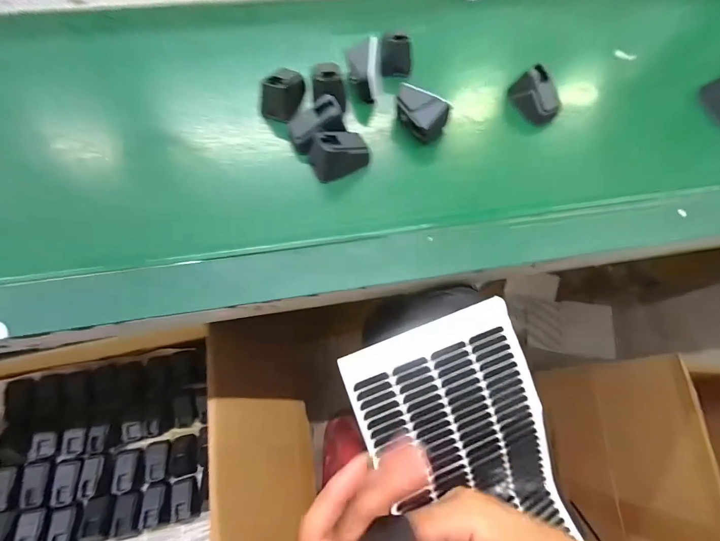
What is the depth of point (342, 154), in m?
0.367
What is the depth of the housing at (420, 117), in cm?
40.7
